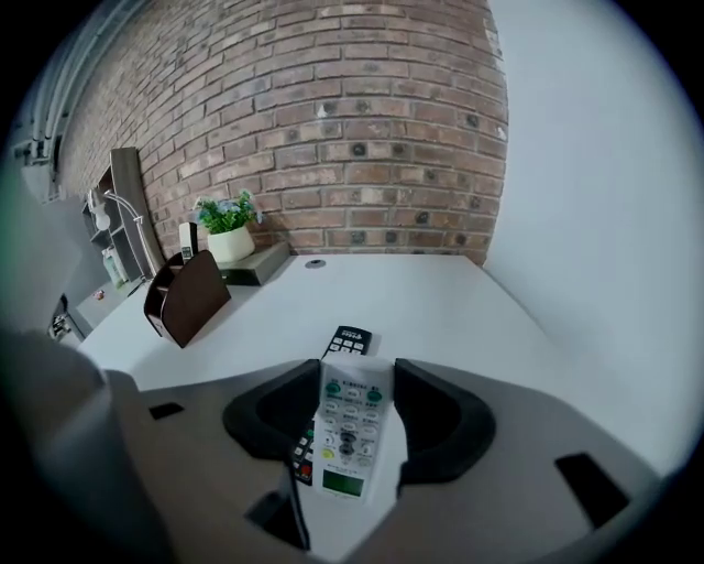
> In this picture, how far from the camera is pixel x=355, y=371? (Unit: centimetres)
9.3
> How far does pixel x=475, y=203 lie from the point of view of this shot? (Unit: centimetres)
40.8
> What's the z-distance of pixel x=318, y=159 from the camera? (Unit: centimetres)
37.6
> Guess how far pixel x=237, y=321 is from the lens. (Unit: centimetres)
27.2
> Is the camera closer to pixel x=483, y=299 than to pixel x=371, y=172? (yes/no)
Yes
> what depth is pixel x=288, y=199 at
(Unit: centimetres)
43.5
> What's the 3D distance pixel x=355, y=371 to pixel x=483, y=299? (Unit: centimetres)
35.4
